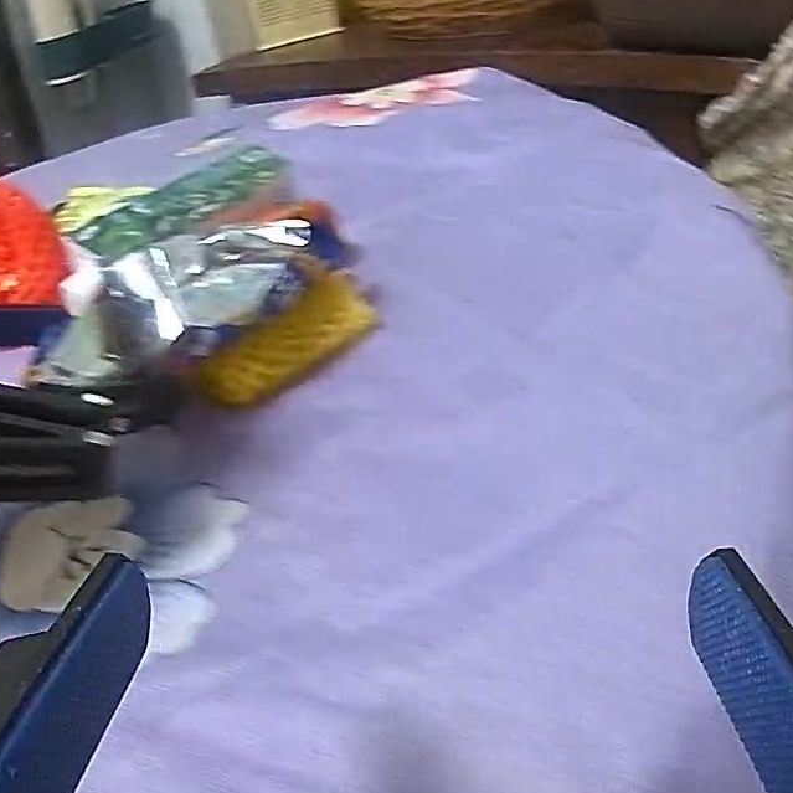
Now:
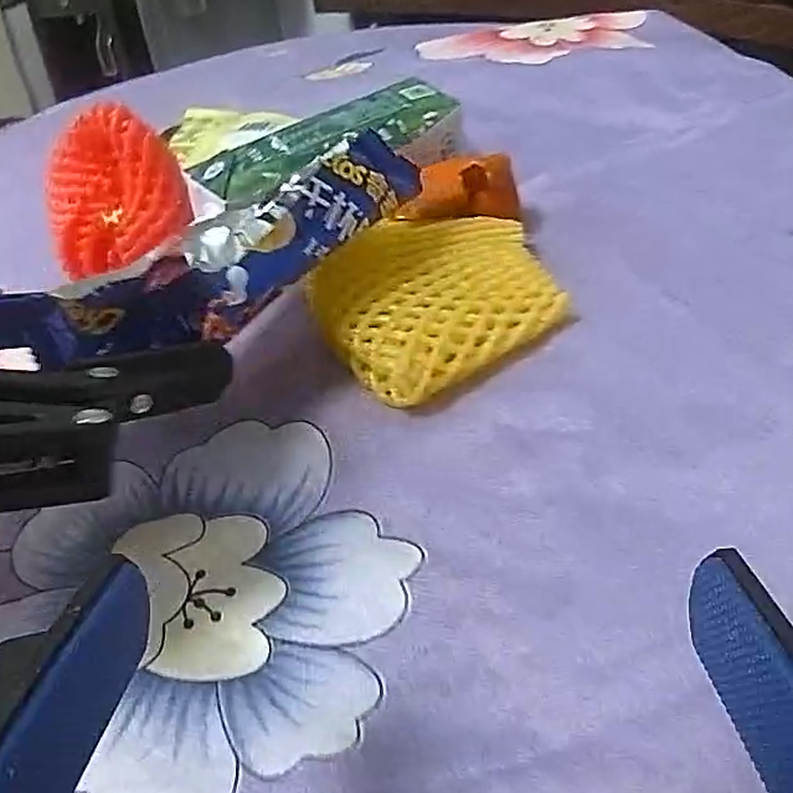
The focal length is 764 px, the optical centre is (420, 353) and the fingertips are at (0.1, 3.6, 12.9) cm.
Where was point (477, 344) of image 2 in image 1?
[293, 352]
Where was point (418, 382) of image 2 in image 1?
[245, 384]
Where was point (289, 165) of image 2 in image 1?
[149, 224]
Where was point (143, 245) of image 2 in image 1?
[33, 300]
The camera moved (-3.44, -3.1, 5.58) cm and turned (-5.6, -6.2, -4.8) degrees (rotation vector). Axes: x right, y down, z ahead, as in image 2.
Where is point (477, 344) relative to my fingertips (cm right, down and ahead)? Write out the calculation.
Same point in image 1: (293, 352)
Lens distortion: small
Without the rotation = (293, 352) rotated by (5.6, 6.2, 4.8) degrees = (380, 270)
Disparity in x = 380 − 477 = -97 px
Pixels from centre = 380 − 420 = -40 px
Depth = (focal length × move right − pixels from centre × move ahead) ÷ disparity = (764 × (-3.44) − (-40) × 5.58) ÷ (-97) = (-2628.16 − (-223.2)) ÷ (-97) = -2404.96 ÷ (-97) = 24.8 cm
Right of the camera = (x − centre x) × depth ÷ focal length = (477 − 420) × 24.8 ÷ 764 = 1.9 cm
Down from the camera = (y − centre y) × depth ÷ focal length = (344 − 353) × 24.8 ÷ 764 = -0.3 cm
From the fingertips = (right, down, depth) − fingertips = (1.9, -0.3, 24.8) − (0.1, 3.6, 12.9) = (1.8, -3.9, 11.9) cm
Between the fingers? no
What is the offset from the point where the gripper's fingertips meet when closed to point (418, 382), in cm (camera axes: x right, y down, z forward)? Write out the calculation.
Same point in image 1: (245, 384)
Lens distortion: small
Without the rotation = (245, 384) rotated by (5.6, 6.2, 4.8) degrees = (331, 298)
Disparity in x = 331 − 418 = -87 px
Pixels from centre = 331 − 420 = -89 px
Depth = (focal length × move right − pixels from centre × move ahead) ÷ disparity = (764 × (-3.44) − (-89) × 5.58) ÷ (-87) = (-2628.16 − (-496.62)) ÷ (-87) = -2131.54 ÷ (-87) = 24.5 cm
Right of the camera = (x − centre x) × depth ÷ focal length = (418 − 420) × 24.5 ÷ 764 = -0.1 cm
Down from the camera = (y − centre y) × depth ÷ focal length = (382 − 353) × 24.5 ÷ 764 = 0.9 cm
From the fingertips = (right, down, depth) − fingertips = (-0.1, 0.9, 24.5) − (0.1, 3.6, 12.9) = (-0.2, -2.7, 11.6) cm
Between the fingers? no
